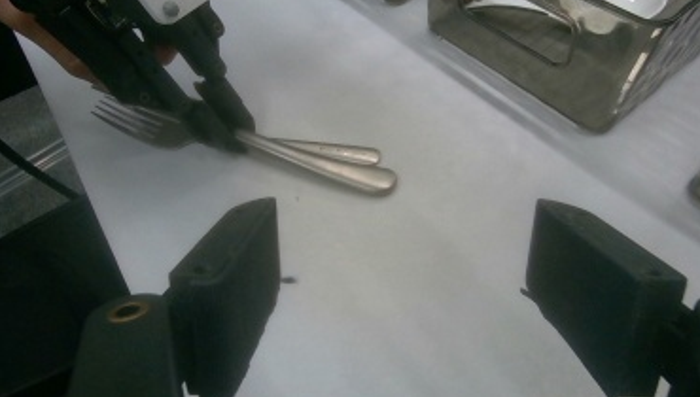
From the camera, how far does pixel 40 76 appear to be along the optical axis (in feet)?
1.132

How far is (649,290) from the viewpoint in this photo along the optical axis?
0.065m

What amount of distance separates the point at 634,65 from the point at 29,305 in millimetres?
363

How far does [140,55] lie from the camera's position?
210mm

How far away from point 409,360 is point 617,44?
17.9cm

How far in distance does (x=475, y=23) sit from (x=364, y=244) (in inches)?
6.29

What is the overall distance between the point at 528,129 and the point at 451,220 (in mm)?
80

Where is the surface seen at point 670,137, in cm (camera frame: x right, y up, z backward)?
(18.6, 3.6, -22.9)

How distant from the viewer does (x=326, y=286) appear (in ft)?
0.702

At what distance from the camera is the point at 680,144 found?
0.225 m

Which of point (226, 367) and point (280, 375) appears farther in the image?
point (280, 375)

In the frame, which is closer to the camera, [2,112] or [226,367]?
[226,367]

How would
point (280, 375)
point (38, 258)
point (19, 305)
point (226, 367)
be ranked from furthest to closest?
point (38, 258) > point (19, 305) > point (280, 375) > point (226, 367)

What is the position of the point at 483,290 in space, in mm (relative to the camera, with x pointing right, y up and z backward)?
(66, -45, -200)

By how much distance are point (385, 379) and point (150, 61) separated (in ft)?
0.639

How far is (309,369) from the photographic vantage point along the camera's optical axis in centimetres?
19.4

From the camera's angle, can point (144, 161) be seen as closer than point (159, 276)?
No

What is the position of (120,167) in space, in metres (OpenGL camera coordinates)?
(-0.153, 0.021, -0.280)

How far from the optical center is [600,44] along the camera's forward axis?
0.196m

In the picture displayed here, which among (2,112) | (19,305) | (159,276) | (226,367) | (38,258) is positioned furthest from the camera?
(2,112)

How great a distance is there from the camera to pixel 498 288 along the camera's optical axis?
20.0 cm

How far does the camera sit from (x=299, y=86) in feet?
0.972

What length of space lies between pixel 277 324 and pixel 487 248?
0.114 metres
